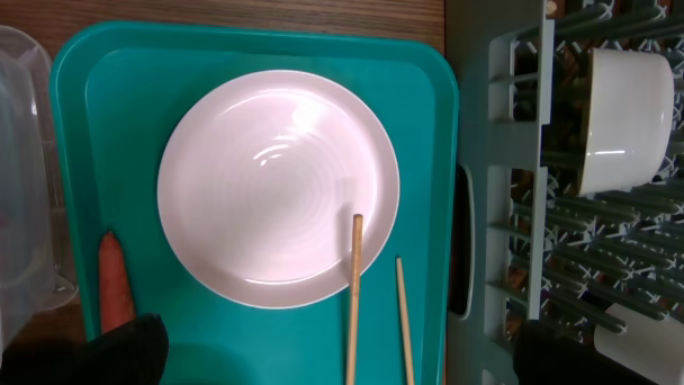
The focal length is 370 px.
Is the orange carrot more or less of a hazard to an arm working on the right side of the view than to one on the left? Less
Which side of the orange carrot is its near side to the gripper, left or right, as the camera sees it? Right
